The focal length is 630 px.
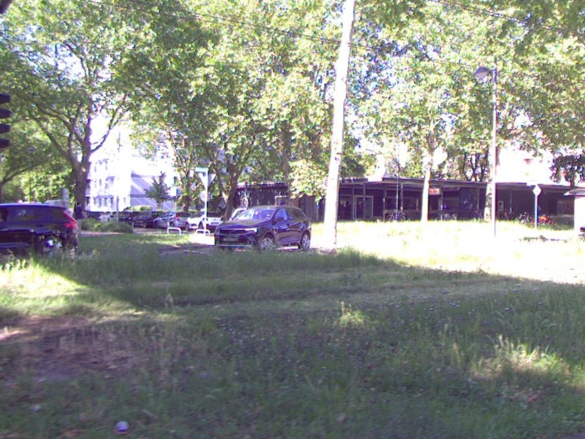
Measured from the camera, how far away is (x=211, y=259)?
44.4 ft

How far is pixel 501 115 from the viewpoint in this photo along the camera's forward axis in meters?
43.5

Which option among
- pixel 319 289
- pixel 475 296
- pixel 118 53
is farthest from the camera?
pixel 118 53

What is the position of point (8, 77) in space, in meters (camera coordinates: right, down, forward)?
(-17.46, -8.39, 39.44)

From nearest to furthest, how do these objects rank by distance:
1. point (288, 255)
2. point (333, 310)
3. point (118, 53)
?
point (333, 310), point (288, 255), point (118, 53)

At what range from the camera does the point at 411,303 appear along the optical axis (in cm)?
764

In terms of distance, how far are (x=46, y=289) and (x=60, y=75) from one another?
42.6m

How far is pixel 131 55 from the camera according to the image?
46667 mm

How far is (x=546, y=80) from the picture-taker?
4746 centimetres

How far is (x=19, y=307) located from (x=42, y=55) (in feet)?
129

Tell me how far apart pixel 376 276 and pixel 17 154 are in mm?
65423

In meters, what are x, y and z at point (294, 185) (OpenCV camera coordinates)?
(0.17, -2.31, 45.37)

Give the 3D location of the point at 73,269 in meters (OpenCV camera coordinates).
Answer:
(-3.99, 0.88, 11.77)

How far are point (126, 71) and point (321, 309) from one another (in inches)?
1484

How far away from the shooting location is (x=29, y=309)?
8.20 metres

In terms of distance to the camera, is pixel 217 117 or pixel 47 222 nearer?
pixel 47 222

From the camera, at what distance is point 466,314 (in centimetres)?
769

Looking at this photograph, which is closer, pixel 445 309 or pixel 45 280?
pixel 445 309

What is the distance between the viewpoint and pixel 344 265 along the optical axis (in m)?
14.0

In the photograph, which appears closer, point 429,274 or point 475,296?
point 475,296

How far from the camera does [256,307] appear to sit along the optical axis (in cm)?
831

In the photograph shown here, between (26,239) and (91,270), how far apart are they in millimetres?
3259

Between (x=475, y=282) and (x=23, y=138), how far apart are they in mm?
66405
